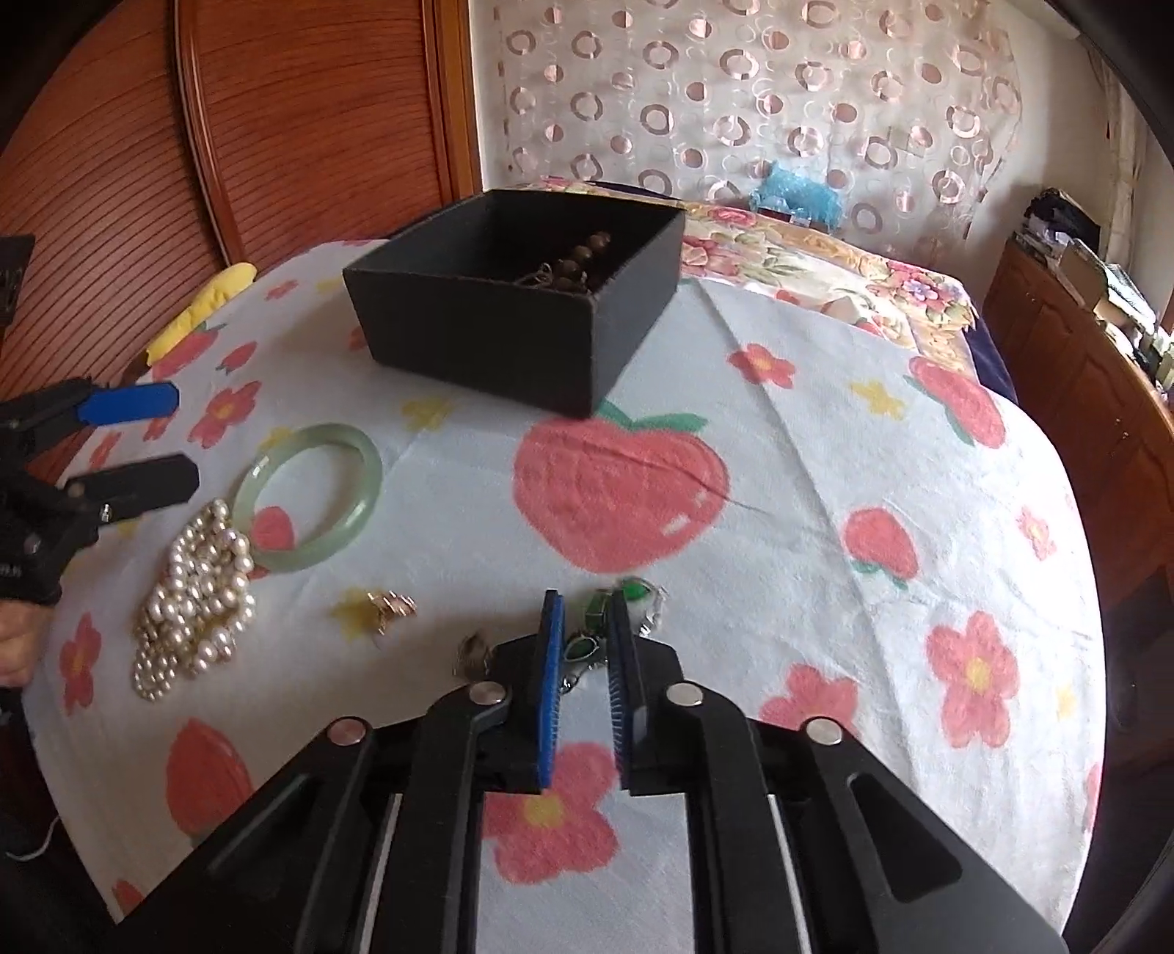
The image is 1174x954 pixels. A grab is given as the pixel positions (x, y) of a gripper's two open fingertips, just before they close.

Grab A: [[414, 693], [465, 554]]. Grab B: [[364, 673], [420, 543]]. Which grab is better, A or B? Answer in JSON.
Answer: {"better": "B", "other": "misses"}

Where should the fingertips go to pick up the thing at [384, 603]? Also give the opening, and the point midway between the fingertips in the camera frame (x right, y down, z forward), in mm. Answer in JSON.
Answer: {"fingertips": [[384, 647], [415, 569]], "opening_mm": 29, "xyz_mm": [-58, 35, 132]}

